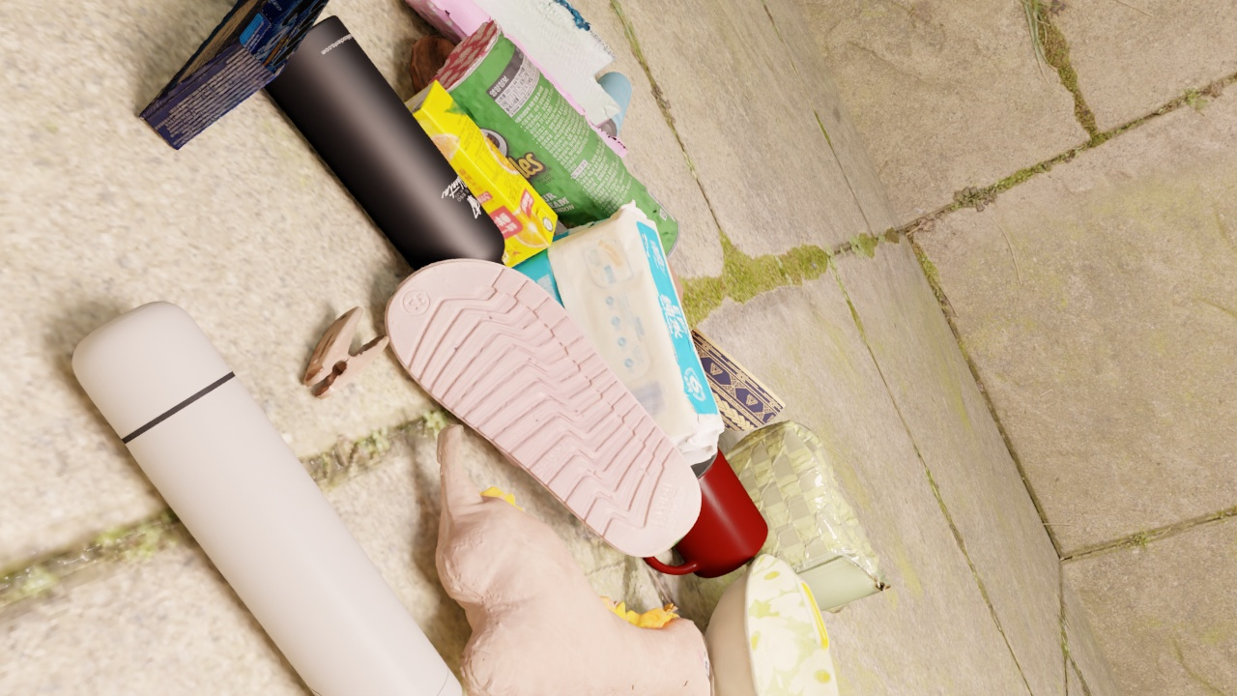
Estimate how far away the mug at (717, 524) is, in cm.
70.8
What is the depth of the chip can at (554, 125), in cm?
68.4
